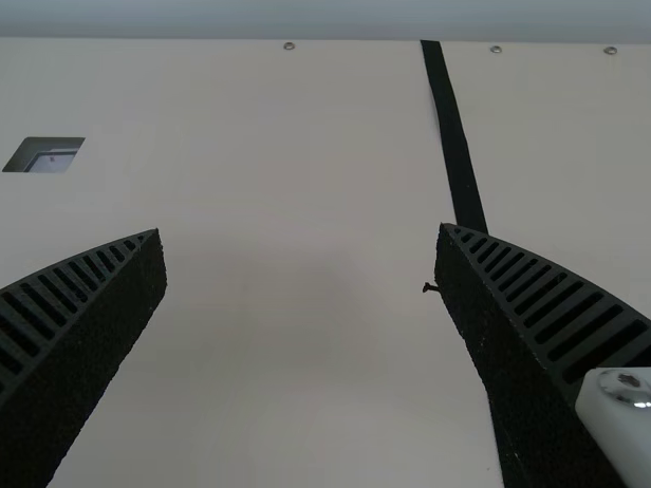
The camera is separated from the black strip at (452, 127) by 41.8 cm.
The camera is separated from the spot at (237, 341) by 28.4 cm.
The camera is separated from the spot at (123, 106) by 44.7 cm.
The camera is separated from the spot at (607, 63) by 48.7 cm.
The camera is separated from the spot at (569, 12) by 52.4 cm.
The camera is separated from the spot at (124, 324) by 9.8 cm.
